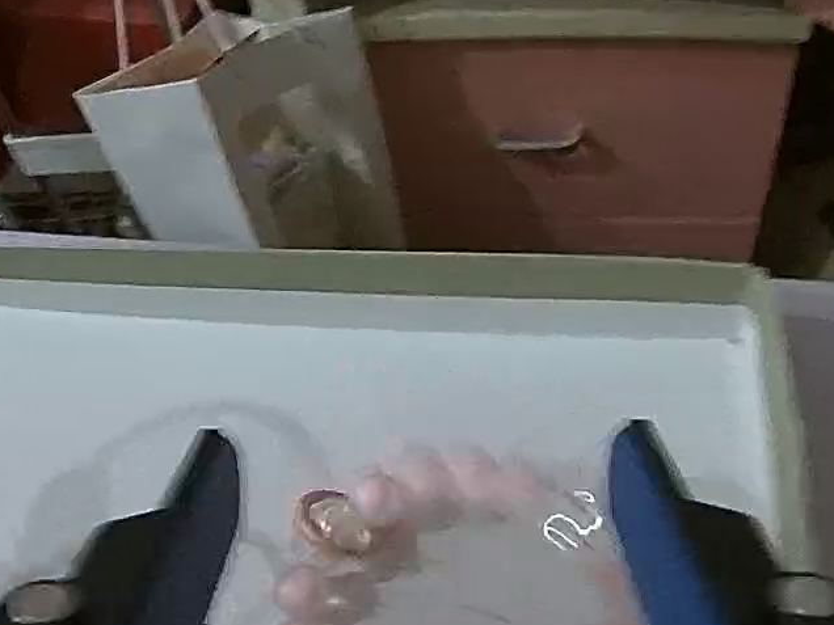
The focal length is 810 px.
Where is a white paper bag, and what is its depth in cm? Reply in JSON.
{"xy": [241, 135], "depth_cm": 51.1}
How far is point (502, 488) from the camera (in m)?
0.189
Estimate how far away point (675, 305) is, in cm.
21.0
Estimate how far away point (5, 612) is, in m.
0.072
